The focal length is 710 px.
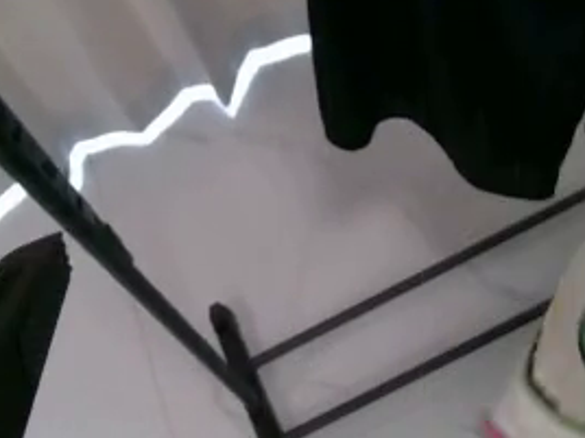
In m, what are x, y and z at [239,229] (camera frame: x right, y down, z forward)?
(-0.097, 0.023, 1.307)

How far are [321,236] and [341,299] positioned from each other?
13.1 cm

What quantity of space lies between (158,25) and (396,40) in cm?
71.2

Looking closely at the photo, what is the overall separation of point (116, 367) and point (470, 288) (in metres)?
0.615

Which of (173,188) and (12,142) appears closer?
(12,142)

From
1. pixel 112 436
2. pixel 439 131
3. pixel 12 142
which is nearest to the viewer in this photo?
pixel 12 142

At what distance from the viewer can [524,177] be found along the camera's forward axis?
2.639 ft

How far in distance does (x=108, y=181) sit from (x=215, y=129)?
0.241 m

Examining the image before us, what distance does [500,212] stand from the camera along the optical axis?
1221mm

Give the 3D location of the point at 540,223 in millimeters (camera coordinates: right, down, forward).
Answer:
(416, 10, 1194)

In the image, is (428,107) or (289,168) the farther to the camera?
(289,168)

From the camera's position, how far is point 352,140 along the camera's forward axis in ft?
2.764

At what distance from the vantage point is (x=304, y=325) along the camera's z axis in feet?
3.864

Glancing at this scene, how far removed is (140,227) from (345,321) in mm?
454

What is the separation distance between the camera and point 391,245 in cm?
122.4

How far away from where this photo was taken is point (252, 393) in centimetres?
105.6

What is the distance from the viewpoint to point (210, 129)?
1441 millimetres

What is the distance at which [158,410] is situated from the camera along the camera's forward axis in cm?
115.3

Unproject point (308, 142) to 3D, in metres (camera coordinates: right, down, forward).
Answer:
(0.033, -0.143, 1.376)

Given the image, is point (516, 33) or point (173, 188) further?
point (173, 188)

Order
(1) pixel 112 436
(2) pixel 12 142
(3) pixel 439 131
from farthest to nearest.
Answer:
(1) pixel 112 436, (3) pixel 439 131, (2) pixel 12 142

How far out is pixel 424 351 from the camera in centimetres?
110.8

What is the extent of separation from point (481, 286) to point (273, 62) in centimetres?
63.3
